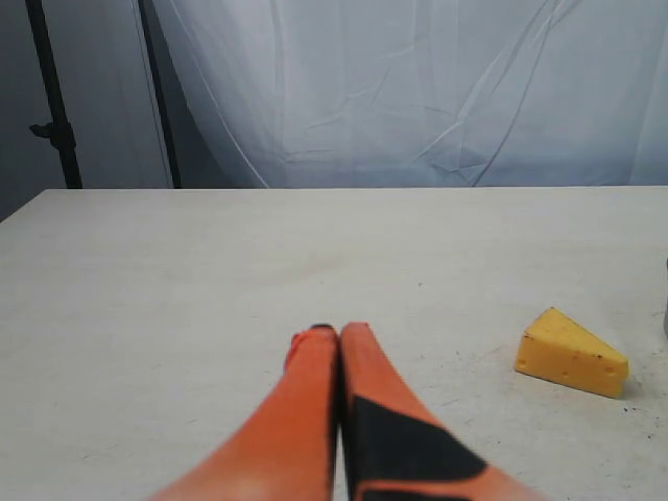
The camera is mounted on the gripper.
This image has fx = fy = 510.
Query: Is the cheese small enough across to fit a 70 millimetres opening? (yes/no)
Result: Yes
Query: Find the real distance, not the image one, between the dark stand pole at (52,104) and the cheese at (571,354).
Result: Approx. 701 millimetres
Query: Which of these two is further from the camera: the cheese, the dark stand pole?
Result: The dark stand pole
